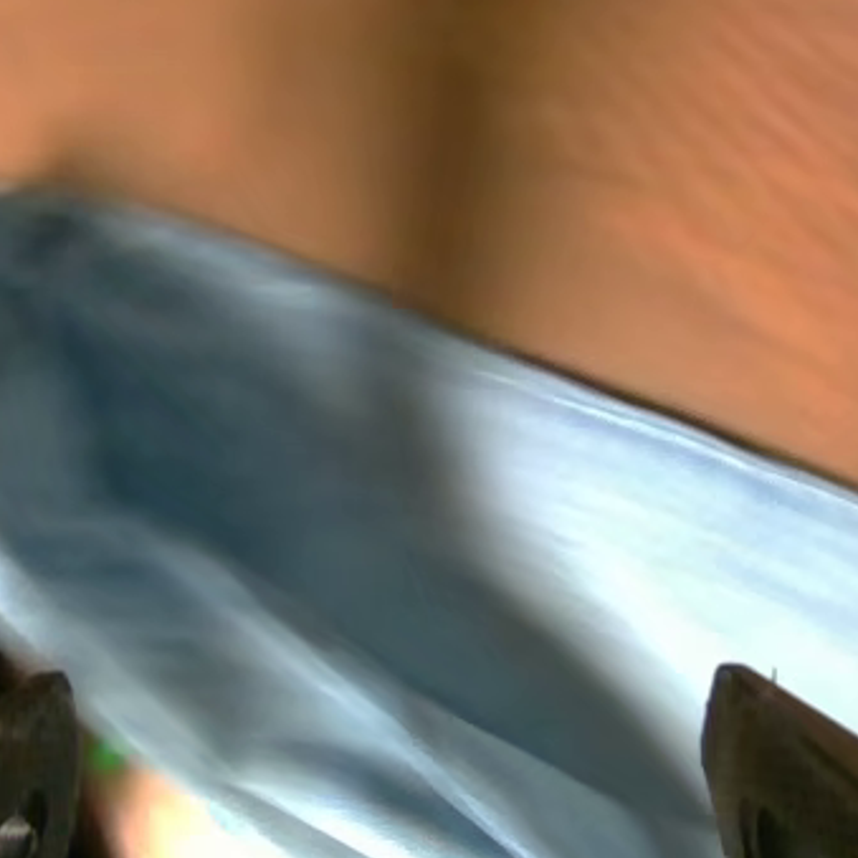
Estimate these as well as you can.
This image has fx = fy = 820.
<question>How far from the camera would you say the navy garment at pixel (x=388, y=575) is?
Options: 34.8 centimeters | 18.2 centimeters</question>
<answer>34.8 centimeters</answer>
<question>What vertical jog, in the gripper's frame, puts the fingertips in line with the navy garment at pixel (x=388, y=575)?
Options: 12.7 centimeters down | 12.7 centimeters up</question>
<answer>12.7 centimeters down</answer>
